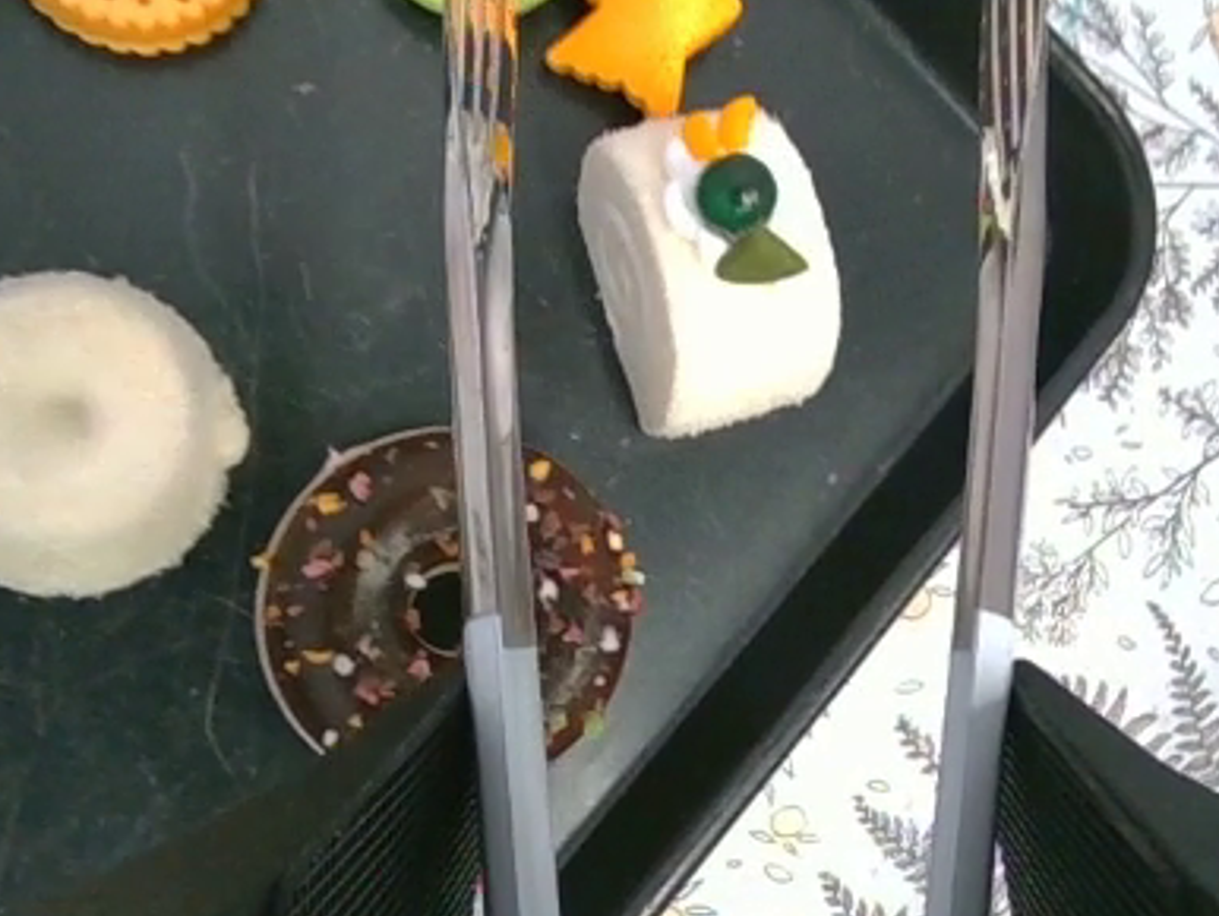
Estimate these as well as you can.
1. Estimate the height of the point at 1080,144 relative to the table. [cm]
1.8cm.
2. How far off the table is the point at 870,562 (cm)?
1.7cm.
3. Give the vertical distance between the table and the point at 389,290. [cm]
0.0cm.
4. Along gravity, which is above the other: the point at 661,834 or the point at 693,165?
The point at 693,165.
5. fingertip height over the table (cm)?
13.5cm.
